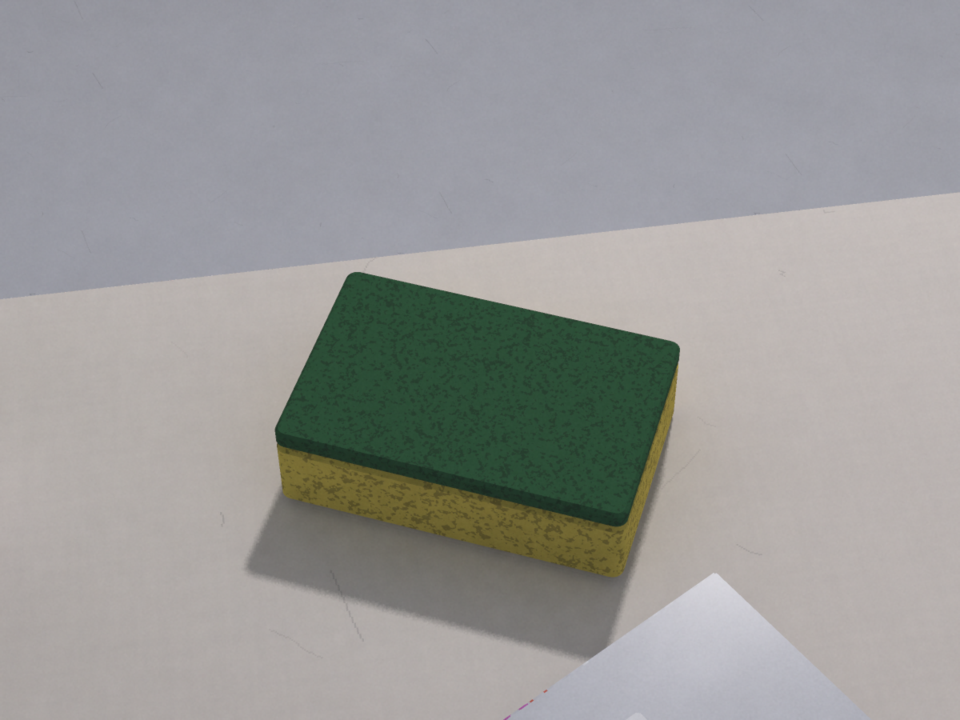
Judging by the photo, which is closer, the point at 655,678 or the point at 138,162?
the point at 655,678

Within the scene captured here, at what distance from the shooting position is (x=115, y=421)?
0.64m

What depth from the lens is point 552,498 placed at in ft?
1.90

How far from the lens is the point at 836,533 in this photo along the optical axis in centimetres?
60.8

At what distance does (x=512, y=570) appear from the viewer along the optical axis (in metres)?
0.60

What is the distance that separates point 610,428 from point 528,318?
4.8 cm

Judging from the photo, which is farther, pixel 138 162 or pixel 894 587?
pixel 138 162

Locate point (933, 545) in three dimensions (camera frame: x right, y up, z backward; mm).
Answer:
(132, -54, -605)

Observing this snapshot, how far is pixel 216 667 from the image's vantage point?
0.58 m

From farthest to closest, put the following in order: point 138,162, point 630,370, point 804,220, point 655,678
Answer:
point 138,162, point 804,220, point 630,370, point 655,678

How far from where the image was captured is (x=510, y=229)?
1625 millimetres

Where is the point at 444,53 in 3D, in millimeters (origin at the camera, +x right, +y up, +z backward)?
(-30, 261, -1762)

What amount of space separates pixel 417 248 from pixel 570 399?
101.9cm

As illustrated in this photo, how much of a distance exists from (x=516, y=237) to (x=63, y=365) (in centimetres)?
98.5

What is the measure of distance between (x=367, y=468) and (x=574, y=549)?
2.51 inches

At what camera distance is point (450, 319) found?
2.040ft

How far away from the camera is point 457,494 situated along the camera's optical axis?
589 mm

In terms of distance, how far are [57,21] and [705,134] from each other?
0.57m

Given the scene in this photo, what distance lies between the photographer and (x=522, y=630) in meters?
0.59

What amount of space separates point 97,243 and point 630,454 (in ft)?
3.58

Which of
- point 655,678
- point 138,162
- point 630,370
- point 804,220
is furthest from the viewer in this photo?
point 138,162

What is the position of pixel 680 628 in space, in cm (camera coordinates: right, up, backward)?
(5.5, -7.4, -57.3)
